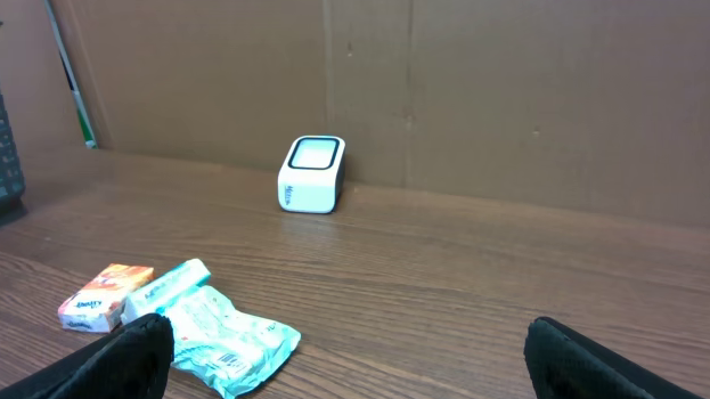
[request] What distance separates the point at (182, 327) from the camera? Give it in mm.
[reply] ~315 mm
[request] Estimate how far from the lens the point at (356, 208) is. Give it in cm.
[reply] ~58.5 cm
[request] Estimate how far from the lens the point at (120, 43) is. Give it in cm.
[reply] ~78.2 cm
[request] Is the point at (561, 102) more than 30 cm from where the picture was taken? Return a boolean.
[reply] true
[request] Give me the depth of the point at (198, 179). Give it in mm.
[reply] ~712 mm
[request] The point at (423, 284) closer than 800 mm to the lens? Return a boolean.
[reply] true
